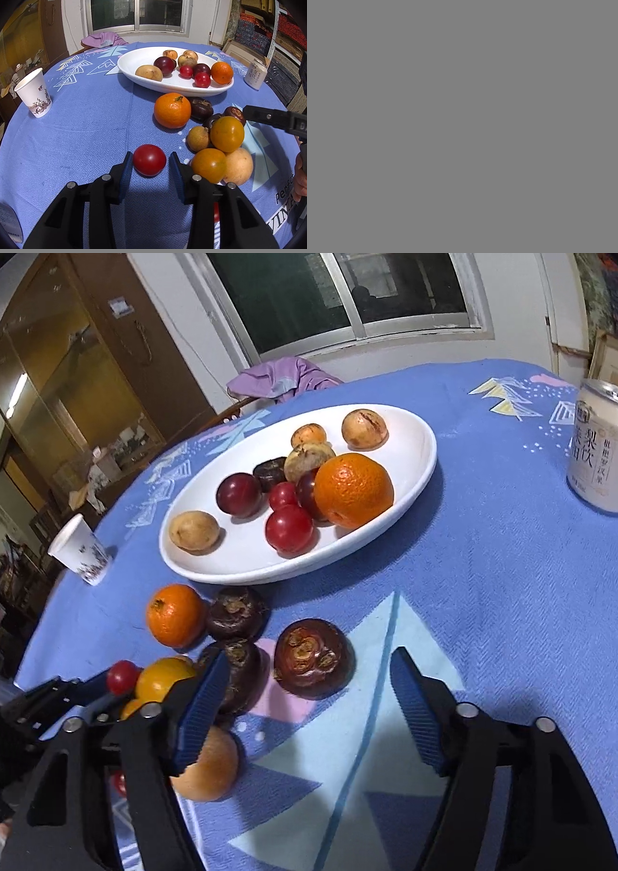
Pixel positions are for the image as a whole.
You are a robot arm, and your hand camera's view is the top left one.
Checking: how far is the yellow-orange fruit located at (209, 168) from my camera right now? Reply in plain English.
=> Somewhere near 3.5 in.
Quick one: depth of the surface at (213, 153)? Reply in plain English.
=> Close to 3.8 in.
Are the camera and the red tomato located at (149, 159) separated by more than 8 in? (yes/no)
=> no
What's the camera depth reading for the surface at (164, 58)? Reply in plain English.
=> 7.8 in.
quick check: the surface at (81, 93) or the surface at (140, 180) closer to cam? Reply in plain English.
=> Looks like the surface at (140, 180).
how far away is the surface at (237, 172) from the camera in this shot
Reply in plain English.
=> 3.6 in or so.
